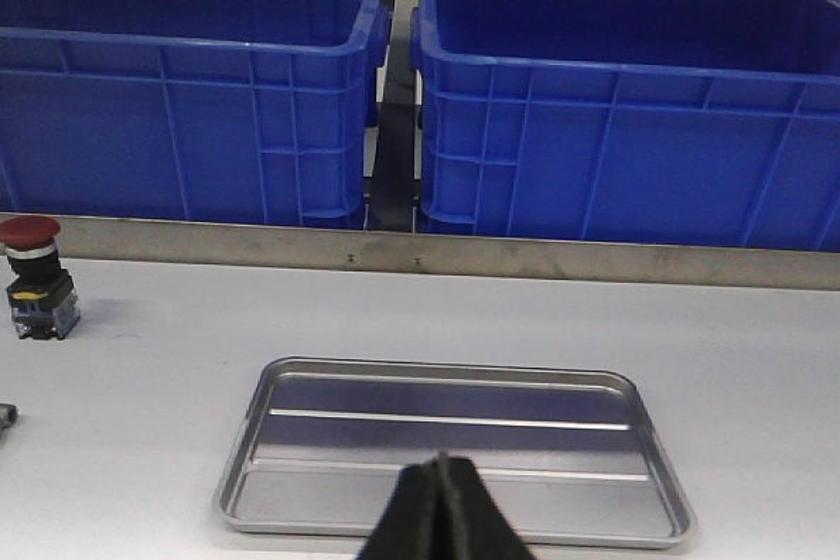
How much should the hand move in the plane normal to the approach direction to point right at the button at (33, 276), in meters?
left: 0.261 m / down: 0.061 m
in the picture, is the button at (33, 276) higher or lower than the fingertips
higher
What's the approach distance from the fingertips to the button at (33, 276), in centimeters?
33.9 cm
